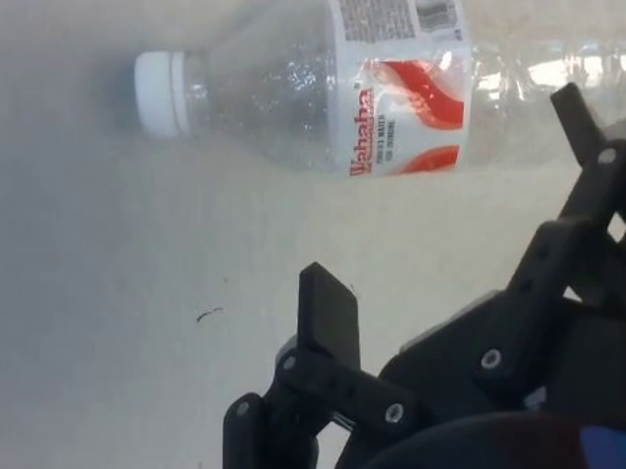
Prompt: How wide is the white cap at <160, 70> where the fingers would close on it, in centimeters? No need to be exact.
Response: Somewhere near 2 cm.

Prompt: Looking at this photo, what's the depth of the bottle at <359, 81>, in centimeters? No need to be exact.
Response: Roughly 29 cm.

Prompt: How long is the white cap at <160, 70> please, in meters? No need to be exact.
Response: It comes to about 0.03 m.

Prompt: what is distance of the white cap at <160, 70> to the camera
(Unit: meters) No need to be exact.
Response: Roughly 0.30 m.

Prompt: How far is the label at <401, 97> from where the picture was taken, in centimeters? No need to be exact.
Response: 29 cm or so.

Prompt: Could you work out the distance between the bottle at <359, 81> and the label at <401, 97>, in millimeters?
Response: I get 16 mm.

